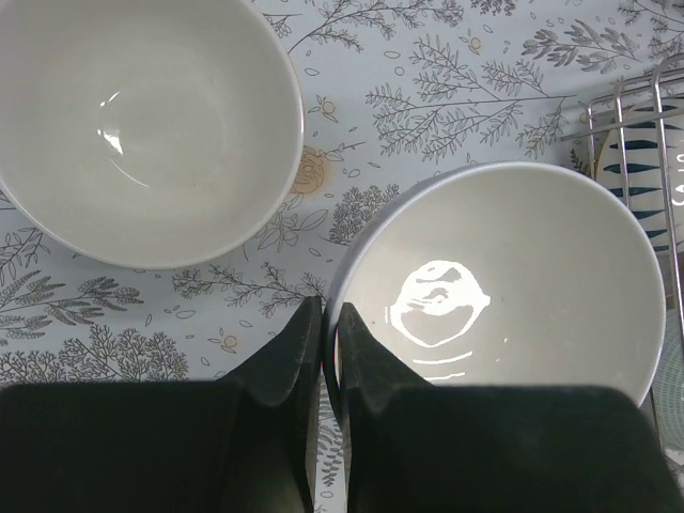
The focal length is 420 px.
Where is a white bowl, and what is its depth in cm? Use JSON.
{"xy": [509, 273], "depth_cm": 17.6}
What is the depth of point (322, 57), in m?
0.26
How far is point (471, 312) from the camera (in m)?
0.19
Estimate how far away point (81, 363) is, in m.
0.24
